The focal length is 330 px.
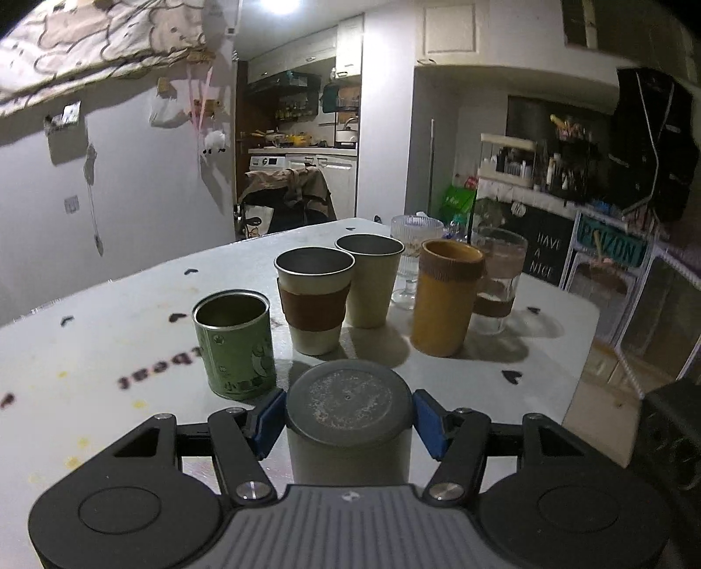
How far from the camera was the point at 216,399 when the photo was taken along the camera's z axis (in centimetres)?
28.3

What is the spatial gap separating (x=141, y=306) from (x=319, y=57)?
2.48 meters

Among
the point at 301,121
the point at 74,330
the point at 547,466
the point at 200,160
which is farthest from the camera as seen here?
the point at 301,121

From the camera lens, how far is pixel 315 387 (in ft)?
0.45

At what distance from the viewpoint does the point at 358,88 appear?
6.759ft

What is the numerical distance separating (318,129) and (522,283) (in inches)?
111.70

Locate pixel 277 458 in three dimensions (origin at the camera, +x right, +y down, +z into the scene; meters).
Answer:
(-0.055, 0.109, 0.233)

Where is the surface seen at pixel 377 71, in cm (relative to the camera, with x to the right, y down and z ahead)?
(17.4, -152.3, 157.1)

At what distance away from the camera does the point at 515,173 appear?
1.38m

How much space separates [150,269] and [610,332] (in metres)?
1.84

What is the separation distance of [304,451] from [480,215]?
1.76m

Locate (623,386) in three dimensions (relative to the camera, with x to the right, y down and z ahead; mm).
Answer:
(1407, 347, 1198)

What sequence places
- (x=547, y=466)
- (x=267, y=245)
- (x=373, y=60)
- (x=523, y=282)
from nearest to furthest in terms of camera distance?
(x=547, y=466)
(x=523, y=282)
(x=267, y=245)
(x=373, y=60)

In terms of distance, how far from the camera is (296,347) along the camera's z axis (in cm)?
35.2

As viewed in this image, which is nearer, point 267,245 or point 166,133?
point 267,245

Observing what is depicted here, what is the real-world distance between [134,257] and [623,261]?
6.671 feet

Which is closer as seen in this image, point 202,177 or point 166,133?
point 166,133

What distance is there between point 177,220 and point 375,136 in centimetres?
133.2

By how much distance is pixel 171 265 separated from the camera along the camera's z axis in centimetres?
56.1

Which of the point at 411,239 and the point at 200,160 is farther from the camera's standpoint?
the point at 200,160

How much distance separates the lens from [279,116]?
2981 mm

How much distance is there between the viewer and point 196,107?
89.5 centimetres

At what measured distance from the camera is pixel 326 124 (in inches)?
102.99
